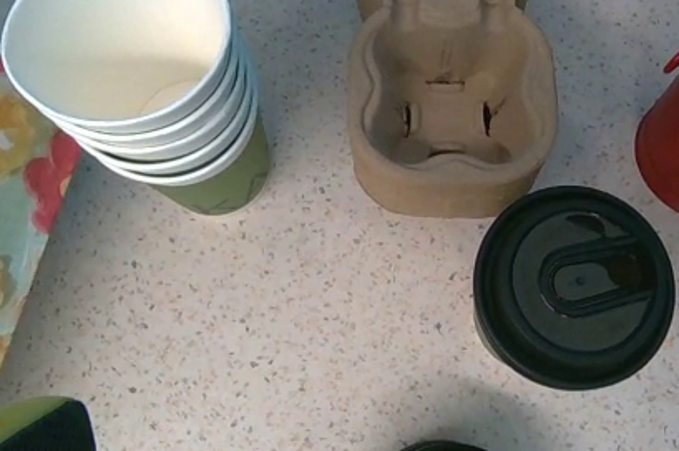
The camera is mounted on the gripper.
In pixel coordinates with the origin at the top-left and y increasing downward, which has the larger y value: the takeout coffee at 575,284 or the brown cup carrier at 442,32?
The takeout coffee

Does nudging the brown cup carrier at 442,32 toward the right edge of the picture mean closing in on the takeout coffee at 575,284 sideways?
Yes

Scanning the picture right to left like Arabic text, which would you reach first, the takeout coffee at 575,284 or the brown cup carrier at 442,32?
The takeout coffee

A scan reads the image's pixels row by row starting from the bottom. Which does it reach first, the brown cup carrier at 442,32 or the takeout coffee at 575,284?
The takeout coffee

